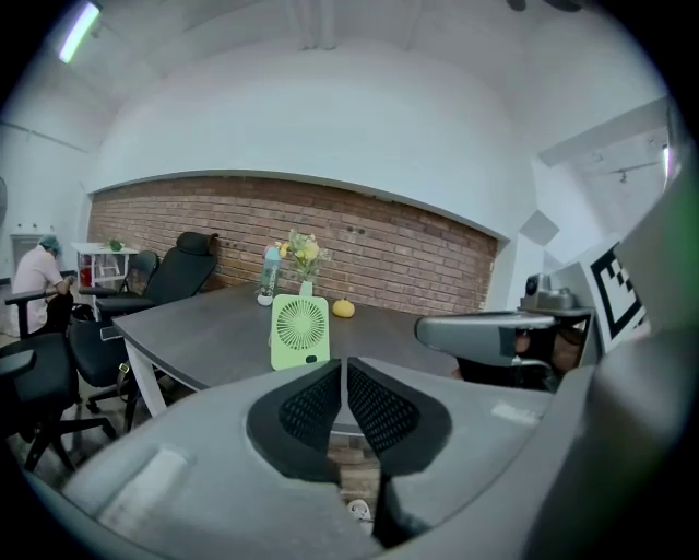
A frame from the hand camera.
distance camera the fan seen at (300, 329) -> The depth is 349 millimetres.
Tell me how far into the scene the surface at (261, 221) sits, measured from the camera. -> Close to 956 millimetres.
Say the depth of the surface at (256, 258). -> Maybe 976 millimetres.
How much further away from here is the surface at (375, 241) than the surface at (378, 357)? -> By about 546 millimetres.
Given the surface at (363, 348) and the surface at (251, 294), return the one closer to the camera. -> The surface at (363, 348) is closer.
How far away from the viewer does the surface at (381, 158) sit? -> 812 millimetres from the camera.
